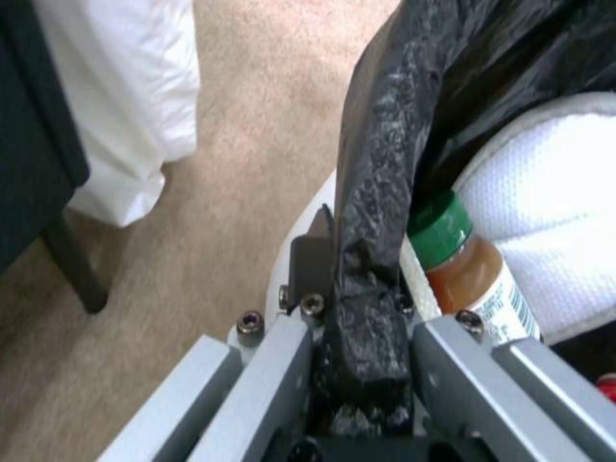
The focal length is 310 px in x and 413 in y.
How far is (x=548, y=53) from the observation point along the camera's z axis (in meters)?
0.15

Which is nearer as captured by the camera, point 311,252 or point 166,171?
point 311,252

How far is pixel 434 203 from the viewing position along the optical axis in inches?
7.00

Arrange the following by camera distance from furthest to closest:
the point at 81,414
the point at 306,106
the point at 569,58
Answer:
the point at 306,106 → the point at 81,414 → the point at 569,58

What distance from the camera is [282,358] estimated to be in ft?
0.25

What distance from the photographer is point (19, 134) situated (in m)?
0.18

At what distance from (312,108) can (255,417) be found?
2.001ft

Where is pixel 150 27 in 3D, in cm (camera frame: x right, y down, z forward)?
(-10.0, -9.7, 20.0)

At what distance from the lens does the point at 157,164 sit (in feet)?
1.33

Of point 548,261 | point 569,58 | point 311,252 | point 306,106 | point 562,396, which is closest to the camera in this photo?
point 562,396

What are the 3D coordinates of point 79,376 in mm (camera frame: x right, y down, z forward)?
(-260, 126, 355)

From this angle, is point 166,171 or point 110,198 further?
point 166,171

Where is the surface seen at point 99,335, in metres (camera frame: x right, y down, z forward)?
(-0.251, 0.096, 0.377)

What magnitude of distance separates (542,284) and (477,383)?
16.0 centimetres

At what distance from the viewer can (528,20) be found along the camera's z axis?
13.8 centimetres

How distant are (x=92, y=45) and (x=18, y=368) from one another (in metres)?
0.31

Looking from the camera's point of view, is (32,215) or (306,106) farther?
(306,106)

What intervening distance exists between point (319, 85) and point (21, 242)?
55.6 centimetres

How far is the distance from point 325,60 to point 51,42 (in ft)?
1.92

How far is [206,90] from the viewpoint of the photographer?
22.49 inches

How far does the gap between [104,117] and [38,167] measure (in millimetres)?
105

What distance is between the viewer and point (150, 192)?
1.380 feet

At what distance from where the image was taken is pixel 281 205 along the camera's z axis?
52.6cm
